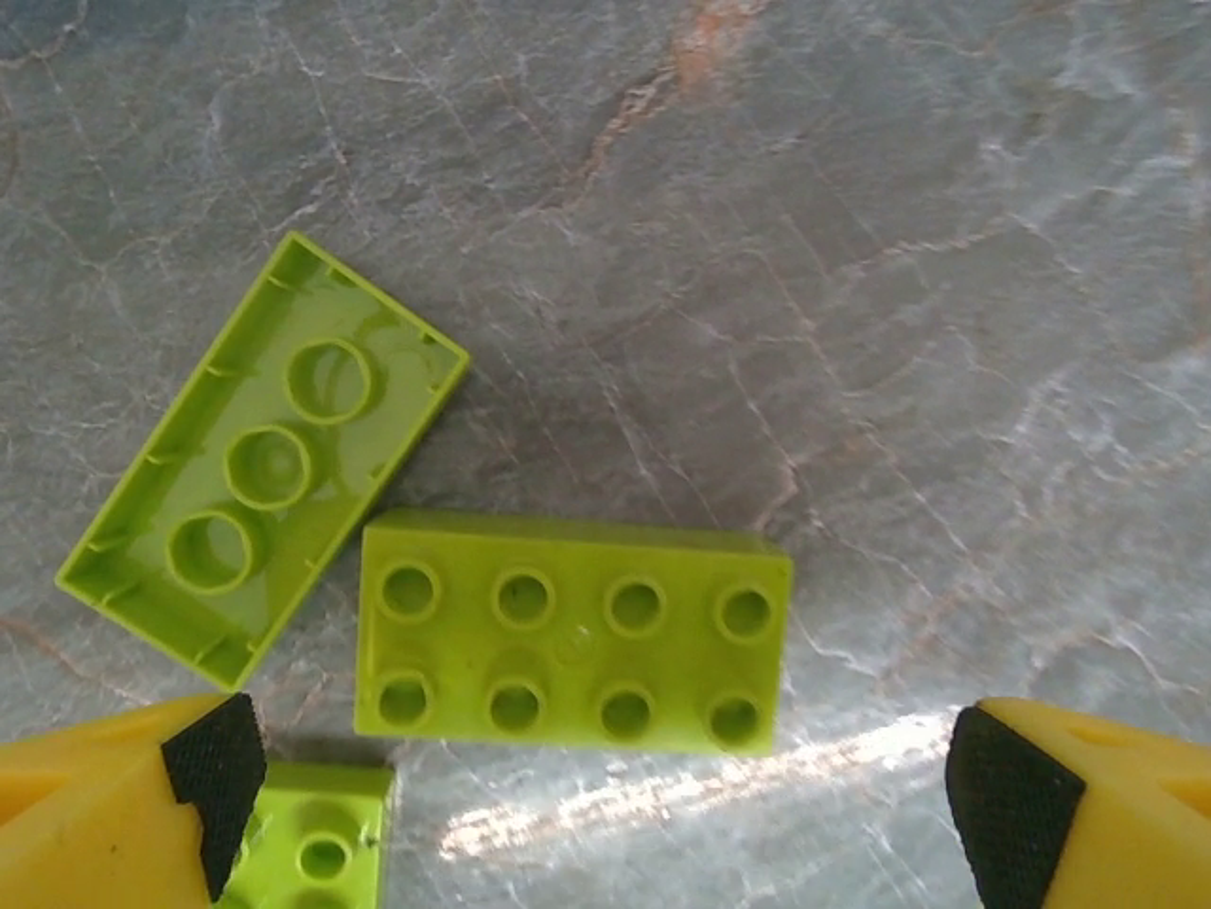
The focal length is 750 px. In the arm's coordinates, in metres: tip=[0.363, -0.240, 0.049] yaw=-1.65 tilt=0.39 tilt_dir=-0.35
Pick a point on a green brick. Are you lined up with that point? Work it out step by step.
Green brick: pixel (313, 847)
Spot straight below the gripper: (595, 681)
Gap right in the image ≈ -0.047 m
Gap up in the image ≈ -0.030 m
Image right, in the arm's axes = (cos(yaw), sin(yaw)) = (cos(-1.65), sin(-1.65)) = (-0.079, -0.997)
Image up, in the arm's axes = (-sin(yaw), cos(yaw)) = (0.997, -0.079)
Move = gap right * image right + gap up * image up = -0.047 * (-0.079, -0.997) + (-0.030) * (0.997, -0.079) = (-0.026, 0.049) m
Goal = tip + move = (0.363, -0.240) + (-0.026, 0.049) = (0.337, -0.191) m
Length of the move = sqrt((-0.026)^2 + 0.049^2) = 0.055 m
Lined up (within 0.02 m)? 0.055 >= 0.02, so no
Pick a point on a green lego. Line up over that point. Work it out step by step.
Green lego: pixel (322, 383)
Spot straight below the gripper: (595, 681)
Gap right in the image ≈ -0.041 m
Gap up in the image ≈ 0.045 m
Image right, in the arm's axes = (cos(yaw), sin(yaw)) = (cos(-1.65), sin(-1.65)) = (-0.079, -0.997)
Image up, in the arm's axes = (-sin(yaw), cos(yaw)) = (0.997, -0.079)
Move = gap right * image right + gap up * image up = -0.041 * (-0.079, -0.997) + 0.045 * (0.997, -0.079) = (0.048, 0.037) m
Goal = tip + move = (0.363, -0.240) + (0.048, 0.037) = (0.411, -0.203) m
Length of the move = sqrt(0.048^2 + 0.037^2) = 0.061 m
Lined up already (within 0.02 m)? 0.061 >= 0.02, so no
